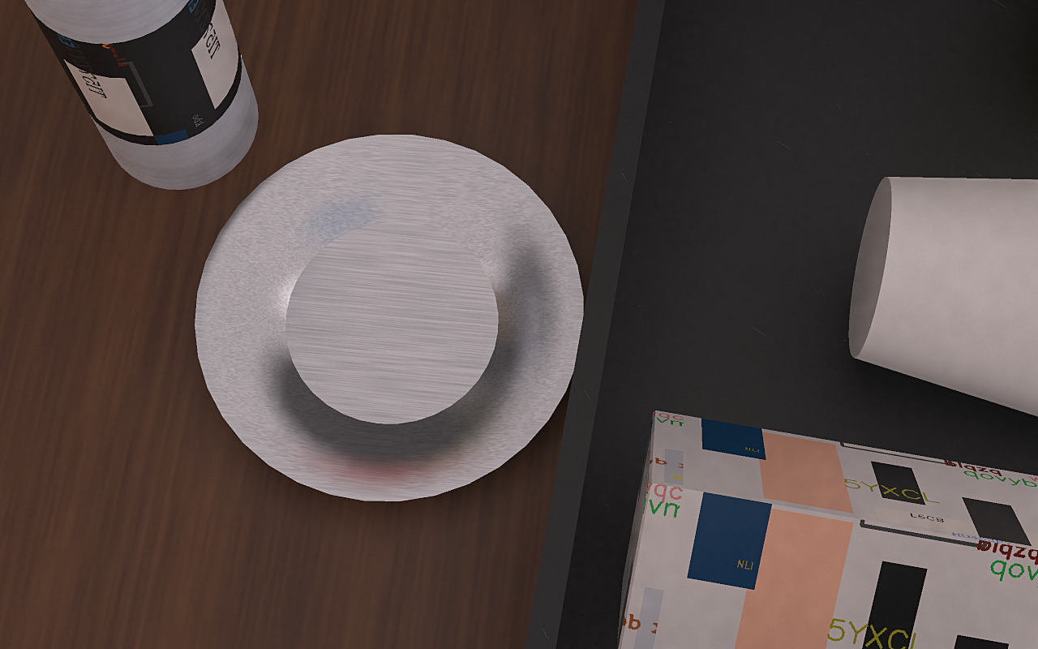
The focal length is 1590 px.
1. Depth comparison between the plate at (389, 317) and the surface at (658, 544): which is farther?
the plate at (389, 317)
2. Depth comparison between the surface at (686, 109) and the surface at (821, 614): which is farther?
the surface at (686, 109)
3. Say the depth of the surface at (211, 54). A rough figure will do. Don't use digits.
fifty-four centimetres
